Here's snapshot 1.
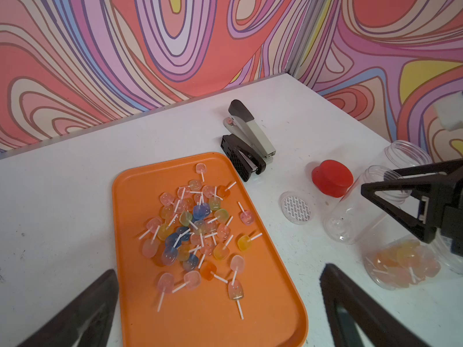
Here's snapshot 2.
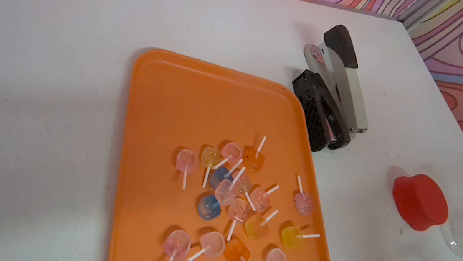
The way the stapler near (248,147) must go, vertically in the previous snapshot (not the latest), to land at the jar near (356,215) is down.
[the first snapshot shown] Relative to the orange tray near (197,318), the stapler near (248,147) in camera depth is farther.
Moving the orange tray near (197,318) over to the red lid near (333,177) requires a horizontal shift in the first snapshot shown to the right.
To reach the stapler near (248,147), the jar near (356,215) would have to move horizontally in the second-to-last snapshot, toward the left.
